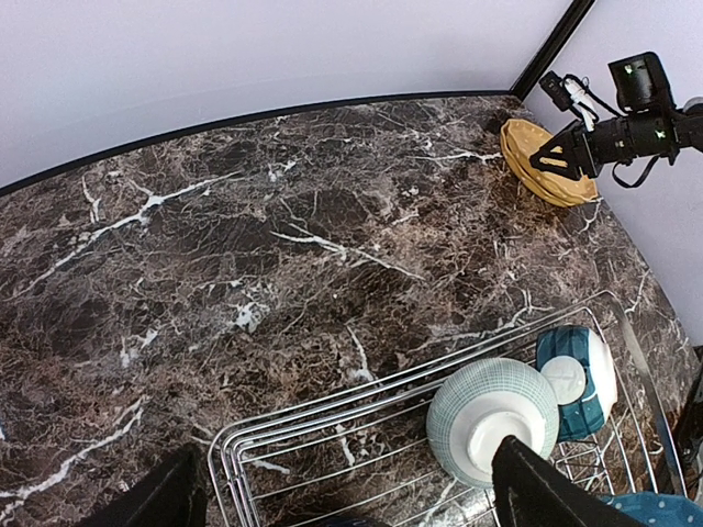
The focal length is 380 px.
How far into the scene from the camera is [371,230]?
41.7cm

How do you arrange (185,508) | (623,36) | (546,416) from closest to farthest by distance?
(185,508) < (546,416) < (623,36)

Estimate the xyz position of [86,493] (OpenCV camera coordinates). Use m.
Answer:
(-0.207, 0.184, 0.216)

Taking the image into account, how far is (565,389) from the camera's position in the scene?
0.260 m

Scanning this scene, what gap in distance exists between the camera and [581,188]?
1.781ft

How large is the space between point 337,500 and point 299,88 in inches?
19.49

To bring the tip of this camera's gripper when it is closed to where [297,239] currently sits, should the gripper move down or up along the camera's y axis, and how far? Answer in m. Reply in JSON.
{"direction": "up", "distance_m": 0.080}

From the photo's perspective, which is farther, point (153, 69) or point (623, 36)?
point (623, 36)

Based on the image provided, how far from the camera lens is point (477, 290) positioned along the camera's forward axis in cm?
41.8

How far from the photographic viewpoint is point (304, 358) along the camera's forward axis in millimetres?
328

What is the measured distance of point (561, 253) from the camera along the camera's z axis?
1.636ft

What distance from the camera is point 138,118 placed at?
1.263ft

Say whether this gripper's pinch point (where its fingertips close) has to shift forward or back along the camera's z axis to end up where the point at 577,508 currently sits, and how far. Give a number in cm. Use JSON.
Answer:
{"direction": "back", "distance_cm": 3.9}

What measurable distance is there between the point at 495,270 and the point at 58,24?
1.815 feet

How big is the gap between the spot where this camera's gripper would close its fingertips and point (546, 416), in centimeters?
21.1

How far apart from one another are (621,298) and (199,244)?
617 mm

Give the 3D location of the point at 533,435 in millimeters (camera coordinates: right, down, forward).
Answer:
(134, 119, 222)

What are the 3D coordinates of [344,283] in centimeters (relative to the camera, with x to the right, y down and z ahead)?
(0.2, 1.9, 37.5)

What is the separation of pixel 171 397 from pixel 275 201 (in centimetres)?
22.8

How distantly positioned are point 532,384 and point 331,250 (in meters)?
0.233

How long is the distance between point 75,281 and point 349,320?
0.270 meters

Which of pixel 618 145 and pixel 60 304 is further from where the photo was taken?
pixel 618 145

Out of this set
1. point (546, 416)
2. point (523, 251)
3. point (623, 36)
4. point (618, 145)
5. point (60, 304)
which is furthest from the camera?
point (623, 36)

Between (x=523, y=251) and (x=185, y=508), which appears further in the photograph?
(x=523, y=251)

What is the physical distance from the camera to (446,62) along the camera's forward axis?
0.580 metres

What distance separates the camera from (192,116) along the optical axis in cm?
43.1

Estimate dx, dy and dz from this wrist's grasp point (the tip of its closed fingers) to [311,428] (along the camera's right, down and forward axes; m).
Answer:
(-0.028, 0.084, 0.206)
